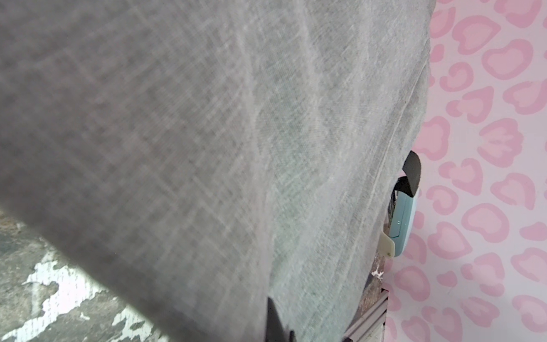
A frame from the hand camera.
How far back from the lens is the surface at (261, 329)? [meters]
I'd say 0.079 m.
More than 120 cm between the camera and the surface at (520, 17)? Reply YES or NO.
NO
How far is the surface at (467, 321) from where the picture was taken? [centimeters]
Approximately 66.7 cm.
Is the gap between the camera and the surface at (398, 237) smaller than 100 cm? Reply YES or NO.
YES
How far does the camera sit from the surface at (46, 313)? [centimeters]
About 16.0 cm.
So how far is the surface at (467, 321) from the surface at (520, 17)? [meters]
Around 0.593 m, point to point.
